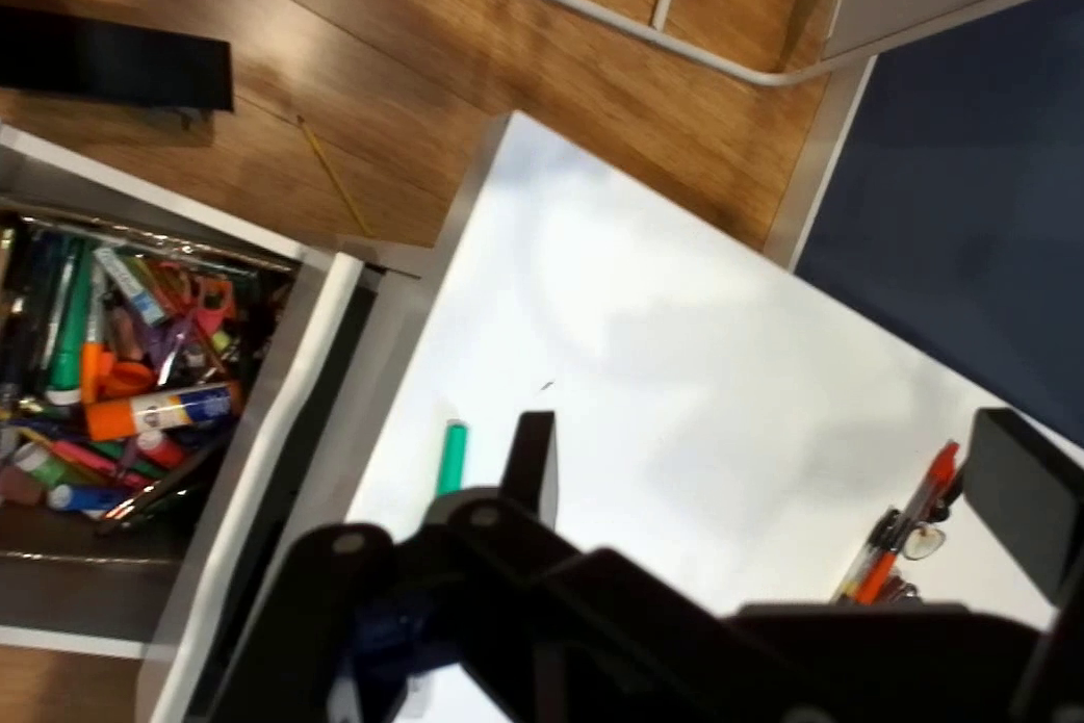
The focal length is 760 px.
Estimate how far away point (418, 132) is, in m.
1.02
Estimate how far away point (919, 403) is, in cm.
49.0
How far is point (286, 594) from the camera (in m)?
0.10
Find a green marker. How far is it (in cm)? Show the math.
Location: (454, 440)
Opposite edges: (447, 492), (459, 421)
Size in pixels = sqrt((459 - 447)^2 + (492 - 421)^2) = 72 px
Real size: about 3.2 cm
Depth = focal length * real size / size in pixels = 760 * 3.2 / 72 = 33.8 cm
